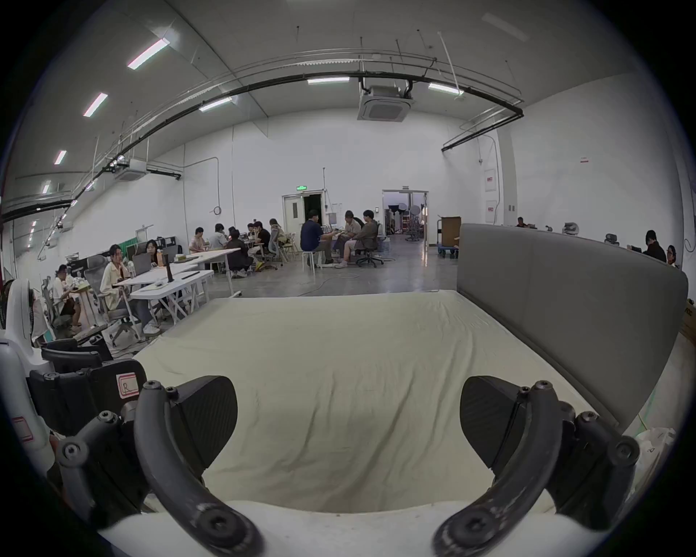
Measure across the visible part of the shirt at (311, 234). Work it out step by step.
Real size ~ 62.9 cm
Endpoints: (310, 251), (312, 219)
Size in pixels = sqrt((312 - 310)**2 + (251 - 219)**2) = 32 px
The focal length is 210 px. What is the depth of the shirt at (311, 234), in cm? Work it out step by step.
Distance from the camera = focal length * real size / size in pixels = 210 * 62.9 / 32 = 412.8 cm
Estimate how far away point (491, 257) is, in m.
0.99
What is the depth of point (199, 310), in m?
1.25
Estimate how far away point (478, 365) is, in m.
0.65
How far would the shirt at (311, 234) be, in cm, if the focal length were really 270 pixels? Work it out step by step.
Distance from the camera = focal length * real size / size in pixels = 270 * 62.9 / 32 = 530.7 cm
